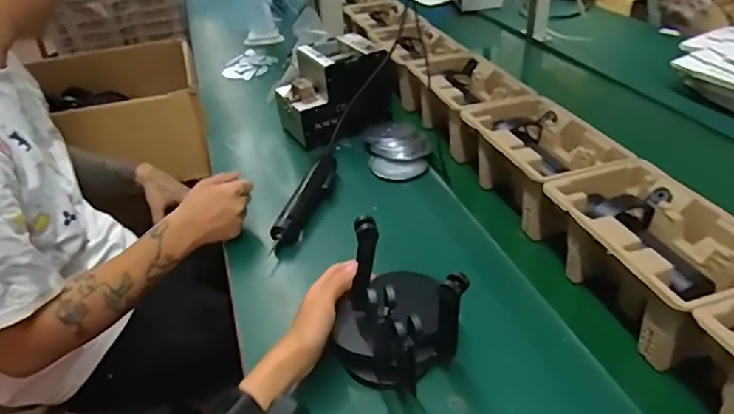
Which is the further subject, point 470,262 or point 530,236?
point 530,236

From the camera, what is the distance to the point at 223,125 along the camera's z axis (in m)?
1.21

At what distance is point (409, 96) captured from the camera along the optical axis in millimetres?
1028

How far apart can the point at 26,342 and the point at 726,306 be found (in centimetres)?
71.6

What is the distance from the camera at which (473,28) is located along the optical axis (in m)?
1.66

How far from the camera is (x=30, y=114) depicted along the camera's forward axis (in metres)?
0.72

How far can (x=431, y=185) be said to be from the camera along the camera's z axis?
2.691 feet

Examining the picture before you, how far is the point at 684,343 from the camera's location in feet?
1.83

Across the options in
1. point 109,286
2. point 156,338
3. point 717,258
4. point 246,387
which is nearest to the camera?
point 246,387

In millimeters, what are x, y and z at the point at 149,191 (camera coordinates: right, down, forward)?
(-421, -29, 1018)

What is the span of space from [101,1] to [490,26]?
129.1 cm

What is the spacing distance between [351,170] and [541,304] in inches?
15.28

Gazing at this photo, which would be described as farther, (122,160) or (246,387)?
(122,160)

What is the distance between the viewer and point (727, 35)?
1.09m

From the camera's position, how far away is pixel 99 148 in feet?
3.69

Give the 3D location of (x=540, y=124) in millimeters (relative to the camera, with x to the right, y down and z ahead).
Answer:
(256, -121, 774)

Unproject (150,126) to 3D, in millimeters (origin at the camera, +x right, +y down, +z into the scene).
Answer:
(-457, -170, 1109)

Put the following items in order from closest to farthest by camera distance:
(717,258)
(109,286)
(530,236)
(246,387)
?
(246,387), (717,258), (109,286), (530,236)

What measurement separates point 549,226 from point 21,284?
62.5 centimetres

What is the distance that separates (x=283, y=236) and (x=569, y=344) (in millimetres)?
381

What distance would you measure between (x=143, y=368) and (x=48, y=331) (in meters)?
0.23

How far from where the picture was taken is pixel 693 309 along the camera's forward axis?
0.46 metres

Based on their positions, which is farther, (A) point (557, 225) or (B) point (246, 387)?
(A) point (557, 225)
